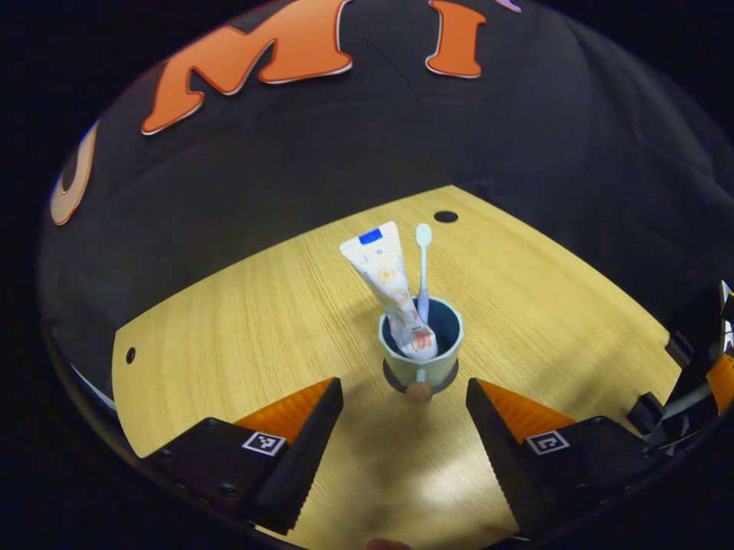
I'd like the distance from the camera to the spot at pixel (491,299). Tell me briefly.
The distance from the camera to the spot at pixel (491,299) is 34.6 cm.
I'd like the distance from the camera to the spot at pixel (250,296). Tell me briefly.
The distance from the camera to the spot at pixel (250,296) is 45.4 cm.
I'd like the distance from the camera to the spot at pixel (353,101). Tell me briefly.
The distance from the camera to the spot at pixel (353,101) is 36.4 cm.
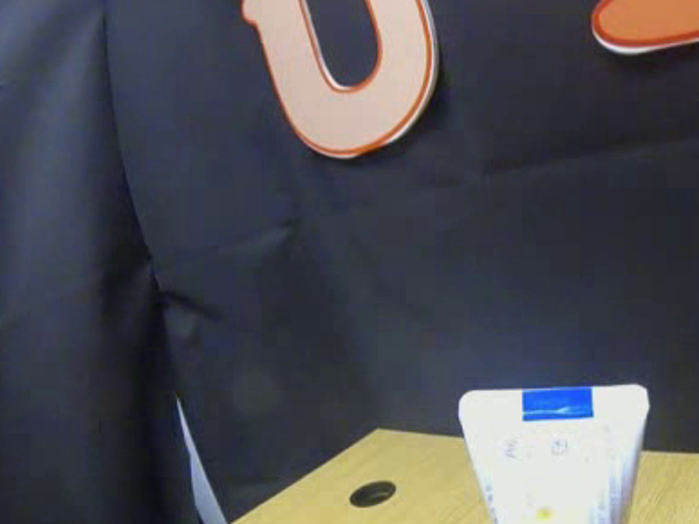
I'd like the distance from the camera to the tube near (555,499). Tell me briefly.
The distance from the camera to the tube near (555,499) is 10.8 cm.
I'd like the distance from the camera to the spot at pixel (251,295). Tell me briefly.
The distance from the camera to the spot at pixel (251,295) is 83.3 cm.
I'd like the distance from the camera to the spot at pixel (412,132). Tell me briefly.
The distance from the camera to the spot at pixel (412,132) is 54.9 cm.
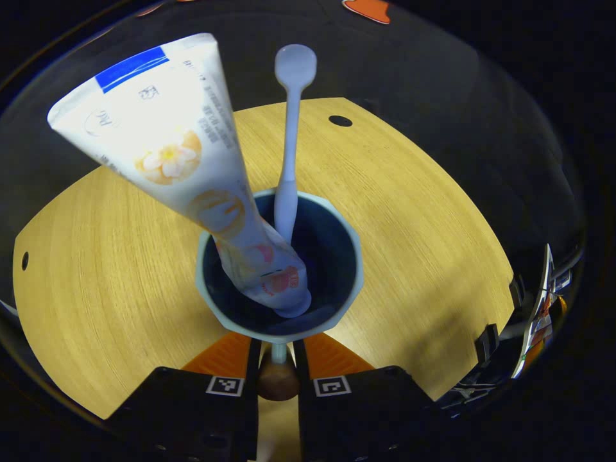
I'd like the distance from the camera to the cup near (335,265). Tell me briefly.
The distance from the camera to the cup near (335,265) is 10.7 cm.
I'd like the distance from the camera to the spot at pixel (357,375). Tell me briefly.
The distance from the camera to the spot at pixel (357,375) is 6.5 cm.
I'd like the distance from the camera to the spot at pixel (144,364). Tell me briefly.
The distance from the camera to the spot at pixel (144,364) is 12.5 cm.
